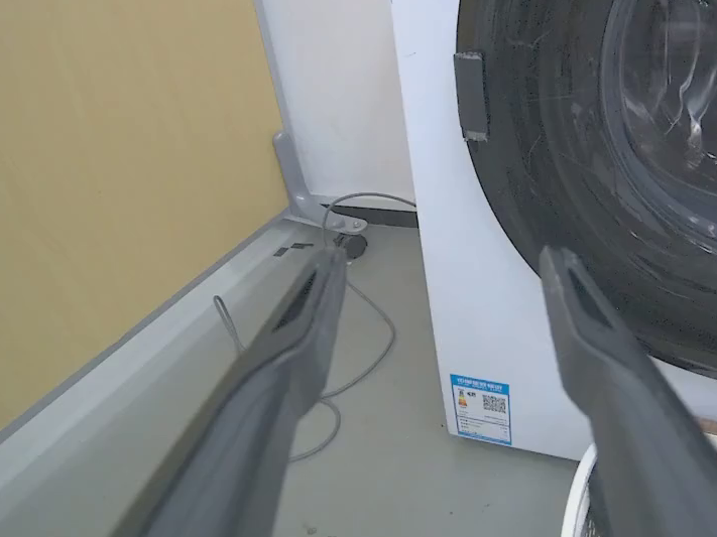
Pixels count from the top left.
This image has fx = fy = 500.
Where along the depth axis is point (310, 7), counting from the camera? A rough figure will do.
about 96 cm
Where along the depth axis is the yellow wall at pixel (13, 134), counting from the camera? A rough figure will do.
about 70 cm
Where along the depth axis is point (240, 225), counting from the camera? A rough figure will do.
about 107 cm
